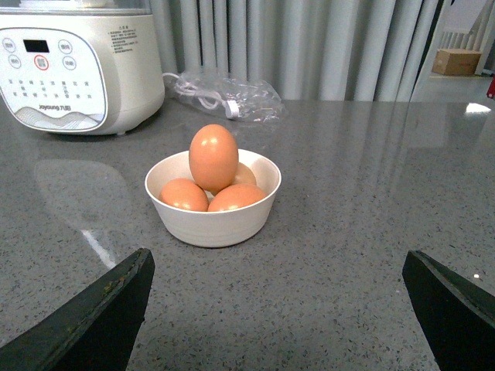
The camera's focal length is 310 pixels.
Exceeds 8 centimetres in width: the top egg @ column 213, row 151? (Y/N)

N

